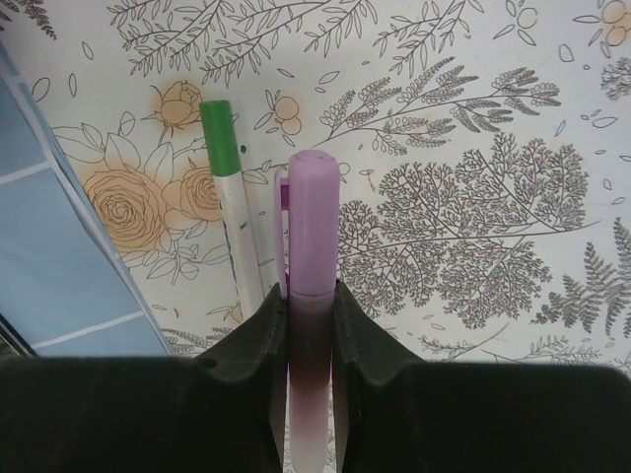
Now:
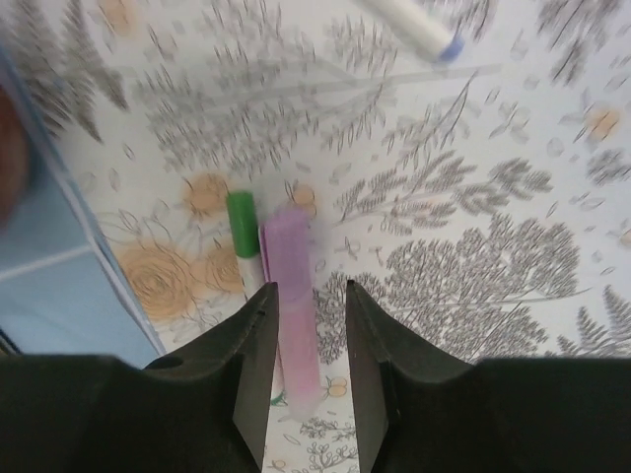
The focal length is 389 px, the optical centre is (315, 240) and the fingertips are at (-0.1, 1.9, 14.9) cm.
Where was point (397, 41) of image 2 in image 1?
out of view
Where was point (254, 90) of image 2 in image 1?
out of view
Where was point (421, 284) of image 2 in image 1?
[416, 214]
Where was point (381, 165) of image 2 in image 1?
[372, 71]
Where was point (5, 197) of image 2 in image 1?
out of view
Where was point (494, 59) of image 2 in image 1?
out of view
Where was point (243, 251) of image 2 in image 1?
[219, 168]
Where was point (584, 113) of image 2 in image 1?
[598, 13]
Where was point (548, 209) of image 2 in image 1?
[556, 128]
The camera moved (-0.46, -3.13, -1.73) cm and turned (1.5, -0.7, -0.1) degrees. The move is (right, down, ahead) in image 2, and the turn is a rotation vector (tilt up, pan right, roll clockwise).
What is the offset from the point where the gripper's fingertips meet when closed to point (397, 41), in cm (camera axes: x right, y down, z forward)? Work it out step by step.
Same point in image 1: out of view, so can't triangulate
Estimated depth ≈ 16.1 cm
Right of the camera ≈ 3.4 cm
Down from the camera ≈ -8.4 cm
From the fingertips = (right, down, depth) - fingertips = (3.4, -8.4, 16.1) - (-0.1, 1.9, 14.9) = (3.5, -10.3, 1.2) cm
Between the fingers? no
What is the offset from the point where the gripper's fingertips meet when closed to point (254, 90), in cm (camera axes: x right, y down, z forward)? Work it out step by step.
Same point in image 1: out of view, so can't triangulate
Estimated depth ≈ 16.5 cm
Right of the camera = (x - centre x) * depth / focal length = (254 - 315) * 16.5 / 389 = -2.6 cm
Down from the camera = (y - centre y) * depth / focal length = (90 - 240) * 16.5 / 389 = -6.4 cm
From the fingertips = (right, down, depth) - fingertips = (-2.6, -6.4, 16.5) - (-0.1, 1.9, 14.9) = (-2.5, -8.3, 1.6) cm
Between the fingers? no
